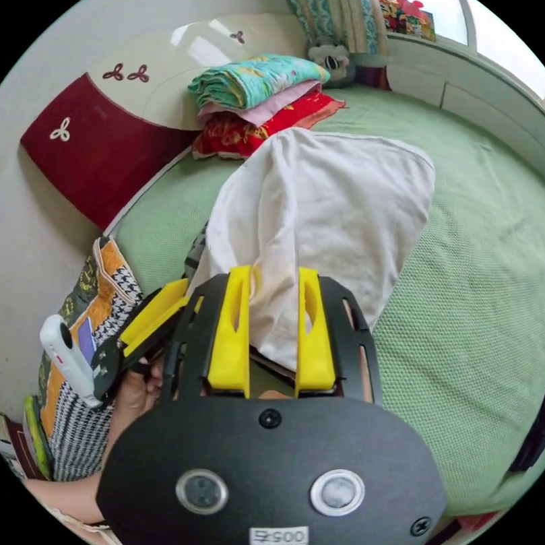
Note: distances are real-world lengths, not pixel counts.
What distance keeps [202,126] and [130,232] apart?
50.7 centimetres

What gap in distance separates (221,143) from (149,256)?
459mm

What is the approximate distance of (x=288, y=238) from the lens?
20.3 cm

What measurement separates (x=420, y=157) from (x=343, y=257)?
0.21 meters

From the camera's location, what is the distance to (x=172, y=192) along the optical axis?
0.57 m

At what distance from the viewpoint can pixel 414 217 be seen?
19.1 centimetres

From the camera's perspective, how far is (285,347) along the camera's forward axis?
20.2 centimetres

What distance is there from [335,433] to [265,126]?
0.70m

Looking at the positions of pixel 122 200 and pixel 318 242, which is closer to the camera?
pixel 318 242

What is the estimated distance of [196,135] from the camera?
24.58 inches

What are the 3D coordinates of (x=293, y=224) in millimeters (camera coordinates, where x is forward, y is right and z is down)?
(213, 24, -55)

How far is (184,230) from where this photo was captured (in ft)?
1.56

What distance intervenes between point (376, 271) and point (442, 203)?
349mm

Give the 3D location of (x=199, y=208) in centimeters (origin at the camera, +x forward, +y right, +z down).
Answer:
(50.4, -21.2, -18.4)

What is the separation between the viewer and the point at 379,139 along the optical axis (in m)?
0.23

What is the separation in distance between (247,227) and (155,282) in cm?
33.2

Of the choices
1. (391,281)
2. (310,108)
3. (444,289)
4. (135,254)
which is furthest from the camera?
(310,108)

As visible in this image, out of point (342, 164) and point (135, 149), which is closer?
point (342, 164)

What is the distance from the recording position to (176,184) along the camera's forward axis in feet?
1.93

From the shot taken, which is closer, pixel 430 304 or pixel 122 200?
pixel 430 304

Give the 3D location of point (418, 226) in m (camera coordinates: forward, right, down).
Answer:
(0.191, 0.183, -0.059)

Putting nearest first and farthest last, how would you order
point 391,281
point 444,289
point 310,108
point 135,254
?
point 391,281 < point 444,289 < point 135,254 < point 310,108

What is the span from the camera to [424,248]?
29.4 cm
